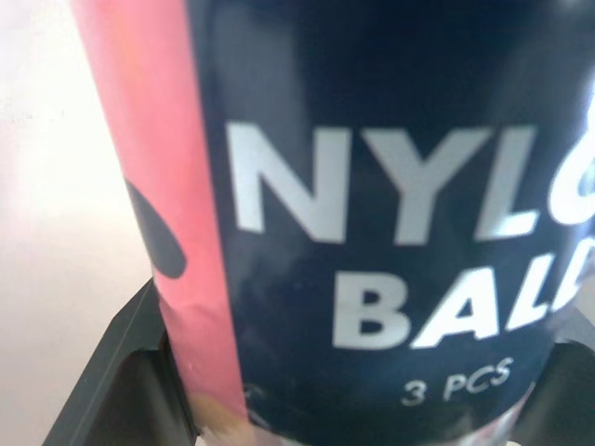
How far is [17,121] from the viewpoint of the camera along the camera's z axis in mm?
142

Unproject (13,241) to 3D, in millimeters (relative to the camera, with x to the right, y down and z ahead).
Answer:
(-102, 6, 129)

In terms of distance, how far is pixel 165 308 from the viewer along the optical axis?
0.183 feet

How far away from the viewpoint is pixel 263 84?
35mm

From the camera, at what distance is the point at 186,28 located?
0.035 metres

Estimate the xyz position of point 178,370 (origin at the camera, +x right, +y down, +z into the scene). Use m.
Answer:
(-0.020, 0.025, 0.062)

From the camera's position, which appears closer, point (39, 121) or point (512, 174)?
point (512, 174)

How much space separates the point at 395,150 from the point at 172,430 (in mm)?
62

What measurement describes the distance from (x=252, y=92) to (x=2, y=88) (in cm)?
16.5

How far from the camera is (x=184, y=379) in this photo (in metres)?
0.062

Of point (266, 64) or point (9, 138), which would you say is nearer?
point (266, 64)

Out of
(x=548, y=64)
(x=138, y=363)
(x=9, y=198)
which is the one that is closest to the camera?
(x=548, y=64)

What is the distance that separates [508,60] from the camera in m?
0.033

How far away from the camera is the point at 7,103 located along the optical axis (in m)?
0.144

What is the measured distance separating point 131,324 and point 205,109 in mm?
43

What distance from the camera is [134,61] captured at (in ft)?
0.125

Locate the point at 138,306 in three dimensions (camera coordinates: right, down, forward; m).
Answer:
(-0.029, 0.015, 0.067)

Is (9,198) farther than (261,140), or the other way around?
(9,198)

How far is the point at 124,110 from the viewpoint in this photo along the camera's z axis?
0.042 m

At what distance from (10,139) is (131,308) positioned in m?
0.120

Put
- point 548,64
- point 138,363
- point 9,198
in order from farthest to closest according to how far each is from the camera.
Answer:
point 9,198
point 138,363
point 548,64

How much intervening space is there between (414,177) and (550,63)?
0.051 feet

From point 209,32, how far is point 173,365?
2.06 inches
